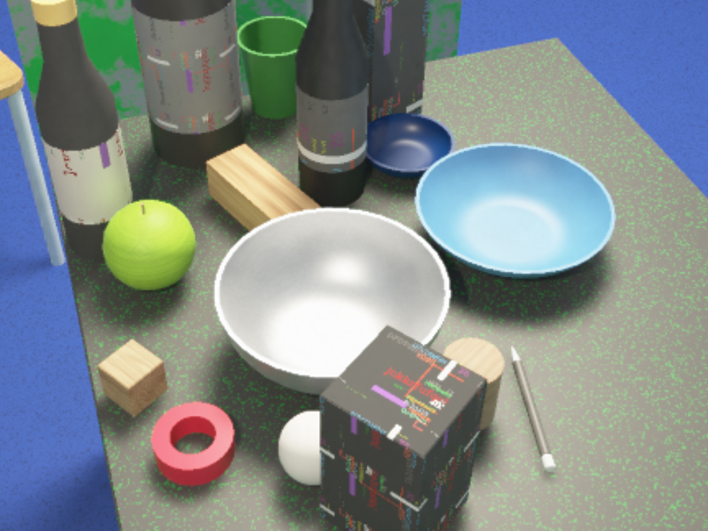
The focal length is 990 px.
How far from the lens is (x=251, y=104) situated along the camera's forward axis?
982mm

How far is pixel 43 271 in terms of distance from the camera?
2.047m

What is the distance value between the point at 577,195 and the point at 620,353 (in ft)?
0.531

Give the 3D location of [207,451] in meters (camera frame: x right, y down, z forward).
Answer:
(-0.099, 0.125, 0.669)

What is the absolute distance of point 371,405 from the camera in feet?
1.845

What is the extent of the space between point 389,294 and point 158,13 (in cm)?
29.7

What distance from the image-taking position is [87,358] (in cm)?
75.1

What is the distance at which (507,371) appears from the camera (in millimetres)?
748

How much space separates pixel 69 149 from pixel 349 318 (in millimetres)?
251

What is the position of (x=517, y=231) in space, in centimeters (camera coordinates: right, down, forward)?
(14.0, -2.9, 85.3)

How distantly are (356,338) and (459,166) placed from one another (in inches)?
8.10

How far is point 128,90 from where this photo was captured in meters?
1.253

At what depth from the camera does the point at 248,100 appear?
993 millimetres

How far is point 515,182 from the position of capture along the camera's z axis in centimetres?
88.6

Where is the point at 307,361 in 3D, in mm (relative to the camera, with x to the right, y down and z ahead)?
(-35, 72, 746)

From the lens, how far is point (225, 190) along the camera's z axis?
856mm
